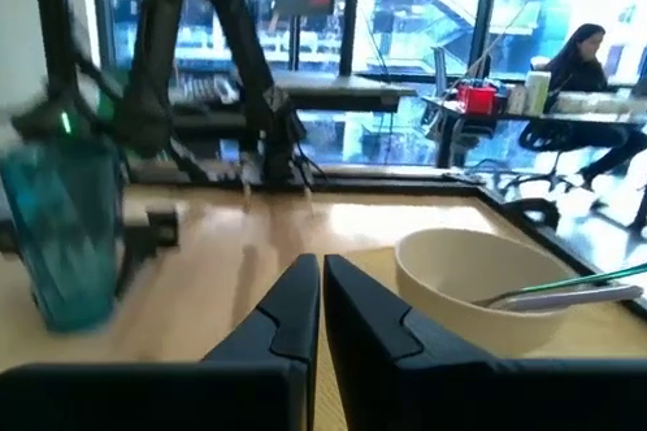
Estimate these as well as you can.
Along the tool axis, the bowl at 460,266 sits beyond the tool tip by 279 mm.
Aligning the TCP with the bowl at 460,266 requires a shift to the right.
To reach the teal tumbler at 59,173, the hand has to go left.
